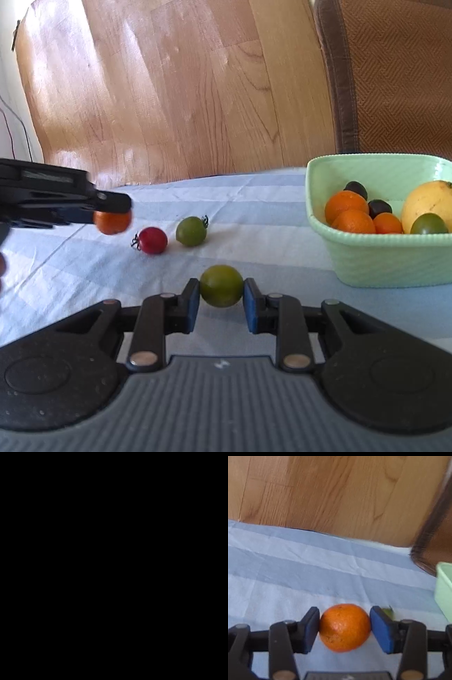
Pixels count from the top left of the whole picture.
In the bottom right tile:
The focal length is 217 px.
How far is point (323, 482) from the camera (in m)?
0.363
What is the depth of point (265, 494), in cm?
35.5
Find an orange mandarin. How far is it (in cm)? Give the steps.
Position in the image: (344, 628)
Opposite edges: (319, 628), (370, 628)
Apparent span = 370 − 319 = 51 px
Actual span ≈ 3.3 cm
Depth = focal length × actual span / apparent span = 217 × 3.3 / 51 = 14.0 cm
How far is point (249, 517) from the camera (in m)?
0.361
